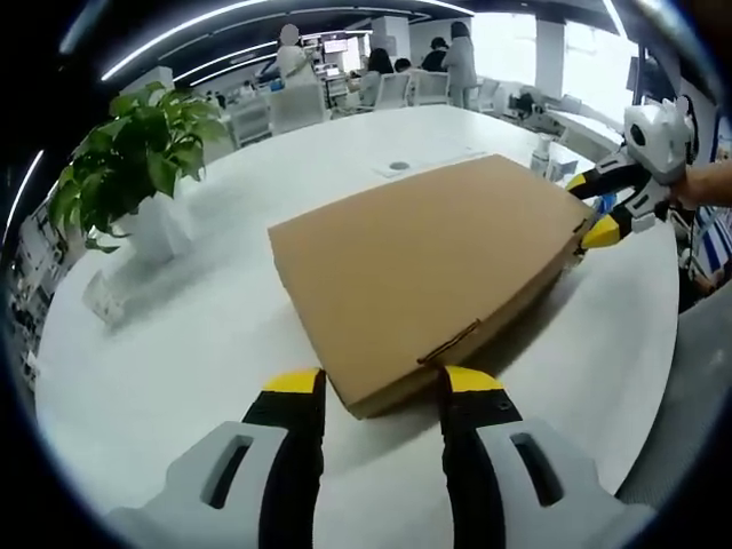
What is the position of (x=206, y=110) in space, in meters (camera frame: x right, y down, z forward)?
(-0.318, -0.291, 0.298)

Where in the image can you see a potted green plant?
(132, 166)

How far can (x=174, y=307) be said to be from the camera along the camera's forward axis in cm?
24.9

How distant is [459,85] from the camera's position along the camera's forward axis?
2172 mm

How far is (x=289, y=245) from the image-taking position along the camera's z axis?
16.8 centimetres

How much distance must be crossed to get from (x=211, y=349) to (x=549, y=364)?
0.346 metres

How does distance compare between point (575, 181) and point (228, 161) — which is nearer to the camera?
point (575, 181)

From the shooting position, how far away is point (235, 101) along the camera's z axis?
405.1 centimetres

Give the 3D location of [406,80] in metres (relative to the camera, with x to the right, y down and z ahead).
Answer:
(0.317, -1.936, 1.981)

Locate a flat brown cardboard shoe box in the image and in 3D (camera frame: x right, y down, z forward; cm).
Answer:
(423, 269), at (2.8, 0.2, 14.3)

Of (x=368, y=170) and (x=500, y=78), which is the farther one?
(x=500, y=78)

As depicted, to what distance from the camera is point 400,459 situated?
13.8cm

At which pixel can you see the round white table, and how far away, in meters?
[195, 343], 0.212 meters

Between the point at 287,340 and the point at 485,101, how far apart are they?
152.85 inches

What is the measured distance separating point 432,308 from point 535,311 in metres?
0.165

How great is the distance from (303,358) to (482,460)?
0.612 feet

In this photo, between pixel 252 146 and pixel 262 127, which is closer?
pixel 252 146

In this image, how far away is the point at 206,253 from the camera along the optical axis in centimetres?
32.0

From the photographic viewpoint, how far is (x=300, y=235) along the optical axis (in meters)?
0.176

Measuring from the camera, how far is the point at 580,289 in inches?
8.70
